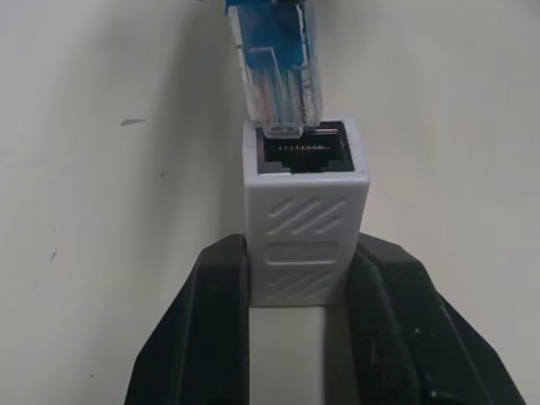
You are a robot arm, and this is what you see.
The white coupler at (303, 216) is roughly 1.9 cm across.
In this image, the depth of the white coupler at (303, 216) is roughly 8.2 cm.
